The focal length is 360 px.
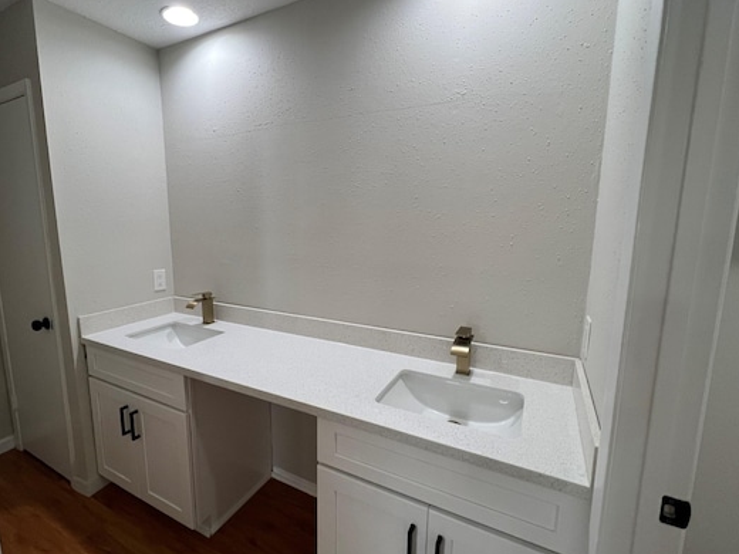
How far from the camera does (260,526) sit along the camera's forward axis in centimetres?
168

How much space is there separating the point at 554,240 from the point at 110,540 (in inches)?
88.3

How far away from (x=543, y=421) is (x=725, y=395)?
0.49 m

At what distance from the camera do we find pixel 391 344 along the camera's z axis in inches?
62.3

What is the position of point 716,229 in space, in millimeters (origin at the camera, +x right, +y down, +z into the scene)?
(529, -73, 606)

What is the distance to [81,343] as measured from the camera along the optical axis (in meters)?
1.68

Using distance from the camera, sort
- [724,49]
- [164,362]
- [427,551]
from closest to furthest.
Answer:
[724,49] → [427,551] → [164,362]

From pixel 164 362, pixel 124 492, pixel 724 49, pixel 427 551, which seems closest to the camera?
pixel 724 49

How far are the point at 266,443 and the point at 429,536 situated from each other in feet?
3.98

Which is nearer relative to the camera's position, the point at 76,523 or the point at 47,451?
the point at 76,523

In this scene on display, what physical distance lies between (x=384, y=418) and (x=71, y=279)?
1621 millimetres

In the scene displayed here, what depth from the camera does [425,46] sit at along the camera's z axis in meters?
1.38

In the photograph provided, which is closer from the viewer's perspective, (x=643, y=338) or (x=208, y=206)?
(x=643, y=338)

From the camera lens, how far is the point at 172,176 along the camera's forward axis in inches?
78.5

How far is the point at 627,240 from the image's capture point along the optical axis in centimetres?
71

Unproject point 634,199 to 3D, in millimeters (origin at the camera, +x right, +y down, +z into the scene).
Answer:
(458, -135, 676)

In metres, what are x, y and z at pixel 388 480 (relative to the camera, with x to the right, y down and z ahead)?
(0.05, 0.59, 1.05)

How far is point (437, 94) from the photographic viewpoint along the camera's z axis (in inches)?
54.4

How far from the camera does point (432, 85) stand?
1.38 meters

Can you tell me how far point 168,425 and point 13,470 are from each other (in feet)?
4.37

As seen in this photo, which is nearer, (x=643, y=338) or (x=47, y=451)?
(x=643, y=338)

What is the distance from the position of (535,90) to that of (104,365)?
2.15 meters

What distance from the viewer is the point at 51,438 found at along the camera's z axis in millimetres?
1867
